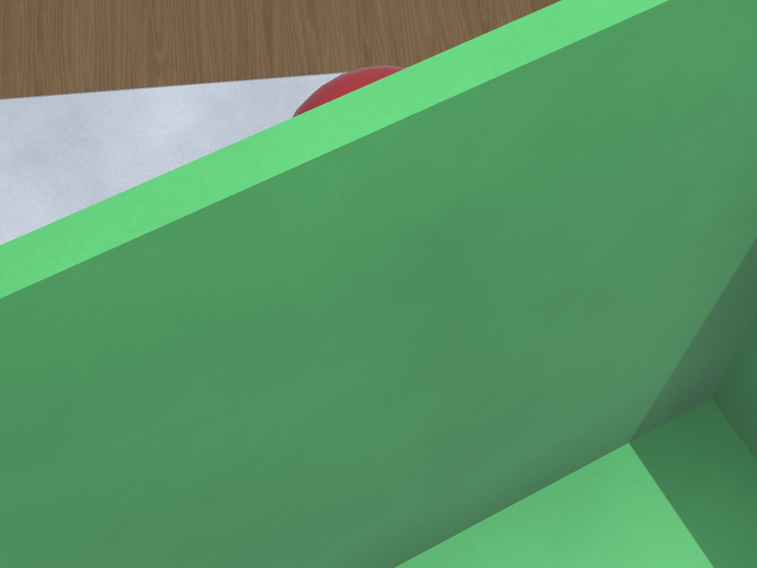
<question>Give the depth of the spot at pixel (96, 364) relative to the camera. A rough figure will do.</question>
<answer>roughly 22 centimeters</answer>
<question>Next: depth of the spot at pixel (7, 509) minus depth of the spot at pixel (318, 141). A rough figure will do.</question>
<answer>roughly 4 centimeters</answer>
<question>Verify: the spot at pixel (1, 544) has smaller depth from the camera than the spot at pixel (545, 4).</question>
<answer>yes</answer>
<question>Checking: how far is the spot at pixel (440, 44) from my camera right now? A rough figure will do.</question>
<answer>roughly 136 centimeters</answer>
